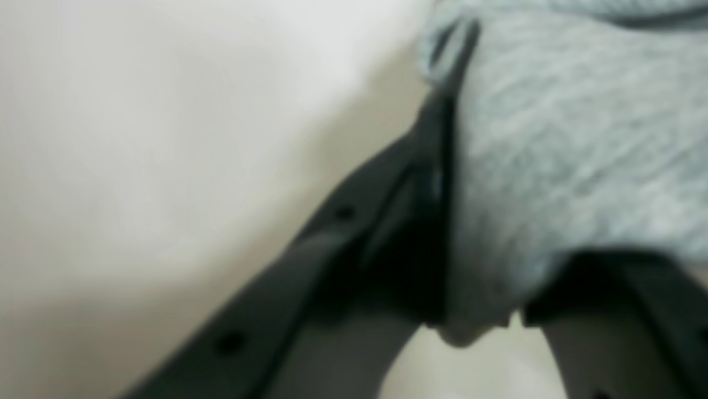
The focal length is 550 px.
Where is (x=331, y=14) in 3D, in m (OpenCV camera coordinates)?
(-0.007, -0.059, 0.180)

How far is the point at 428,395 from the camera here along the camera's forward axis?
0.169 m

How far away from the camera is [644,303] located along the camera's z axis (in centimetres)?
6.4

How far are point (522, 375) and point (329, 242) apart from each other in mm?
96

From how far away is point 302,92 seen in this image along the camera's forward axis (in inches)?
7.41

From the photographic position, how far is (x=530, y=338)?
14.9cm

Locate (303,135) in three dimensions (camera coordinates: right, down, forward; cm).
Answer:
(-1.5, -2.1, 18.9)

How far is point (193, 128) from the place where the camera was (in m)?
0.218

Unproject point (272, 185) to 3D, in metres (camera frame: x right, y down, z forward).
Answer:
(-0.026, -0.005, 0.198)

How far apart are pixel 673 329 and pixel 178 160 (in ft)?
0.637

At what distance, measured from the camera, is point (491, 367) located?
6.15 inches

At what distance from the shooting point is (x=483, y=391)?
158mm

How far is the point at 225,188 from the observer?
0.211m

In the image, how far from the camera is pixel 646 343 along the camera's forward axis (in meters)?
0.062
